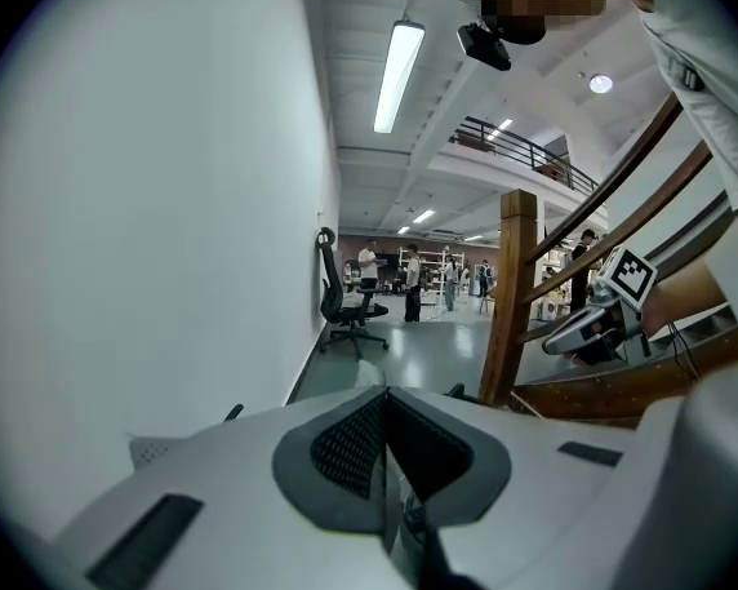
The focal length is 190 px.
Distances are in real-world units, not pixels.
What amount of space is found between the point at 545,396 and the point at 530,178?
3673 mm

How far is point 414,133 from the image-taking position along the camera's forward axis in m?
2.007

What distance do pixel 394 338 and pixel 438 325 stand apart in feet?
3.077

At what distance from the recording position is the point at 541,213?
2.638 metres

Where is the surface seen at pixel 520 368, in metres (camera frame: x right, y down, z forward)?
(1.445, 0.718, 1.495)

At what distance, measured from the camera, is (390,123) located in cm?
146.4

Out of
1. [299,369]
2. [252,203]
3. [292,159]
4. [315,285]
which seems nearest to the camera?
[252,203]

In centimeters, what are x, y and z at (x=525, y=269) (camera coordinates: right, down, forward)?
(82.5, -13.7, 84.2)

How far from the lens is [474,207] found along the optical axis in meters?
3.866

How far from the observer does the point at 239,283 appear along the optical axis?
1.845 feet

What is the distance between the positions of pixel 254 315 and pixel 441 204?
4.612 m

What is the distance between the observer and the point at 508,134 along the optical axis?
256.1 centimetres

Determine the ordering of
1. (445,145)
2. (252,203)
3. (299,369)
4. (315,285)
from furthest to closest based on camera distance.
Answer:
1. (445,145)
2. (315,285)
3. (299,369)
4. (252,203)

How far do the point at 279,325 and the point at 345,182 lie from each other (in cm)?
362.2

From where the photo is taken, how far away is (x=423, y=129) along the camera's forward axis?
1899 mm

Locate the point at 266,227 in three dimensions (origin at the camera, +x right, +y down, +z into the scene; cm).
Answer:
(-41.6, -26.9, 72.1)

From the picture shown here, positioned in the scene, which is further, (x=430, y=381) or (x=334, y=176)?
(x=334, y=176)

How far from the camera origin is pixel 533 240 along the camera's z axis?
0.820 metres

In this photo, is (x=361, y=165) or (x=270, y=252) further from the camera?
(x=361, y=165)

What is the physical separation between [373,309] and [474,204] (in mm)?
3869

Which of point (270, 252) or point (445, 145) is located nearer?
point (270, 252)

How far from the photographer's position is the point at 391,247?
219.83 inches

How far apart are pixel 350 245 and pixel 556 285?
17.280 feet
